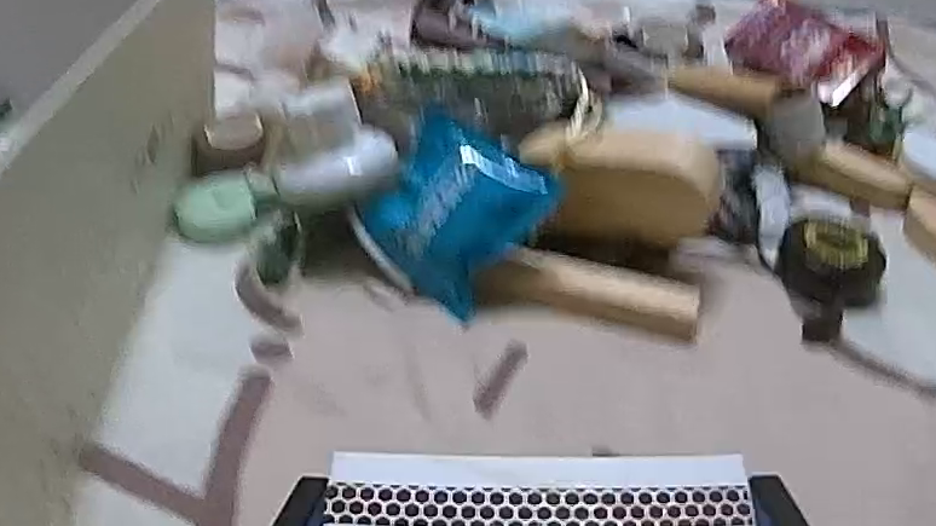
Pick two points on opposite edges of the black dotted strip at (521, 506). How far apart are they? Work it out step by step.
Actual span ≈ 6.3 cm
Endpoints: (324, 506), (751, 508)
Span in the image = √((751 - 324)² + (508 - 506)²) = 427 px
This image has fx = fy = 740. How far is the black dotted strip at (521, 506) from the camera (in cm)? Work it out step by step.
Depth = focal length · actual span / span in the image = 740 · 6.3 / 427 = 10.9 cm
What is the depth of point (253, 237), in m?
0.308
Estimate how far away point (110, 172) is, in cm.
22.5
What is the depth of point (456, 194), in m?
0.272
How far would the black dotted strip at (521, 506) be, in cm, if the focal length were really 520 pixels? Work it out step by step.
Depth = focal length · actual span / span in the image = 520 · 6.3 / 427 = 7.7 cm
